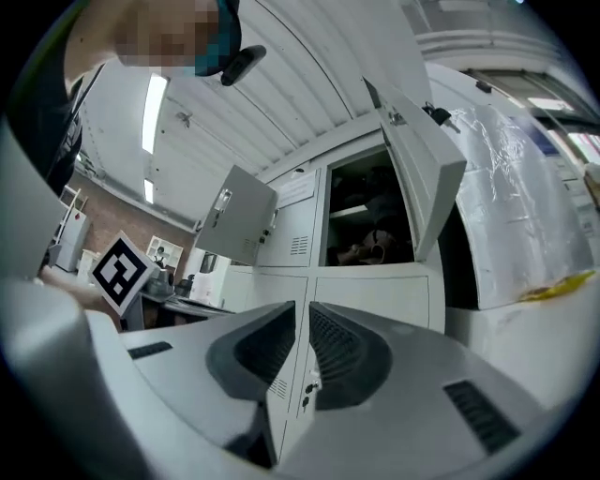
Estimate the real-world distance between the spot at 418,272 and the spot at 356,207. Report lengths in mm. 283
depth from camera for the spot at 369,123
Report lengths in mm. 1025
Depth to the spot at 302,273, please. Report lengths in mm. 416
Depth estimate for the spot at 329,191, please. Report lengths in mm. 509
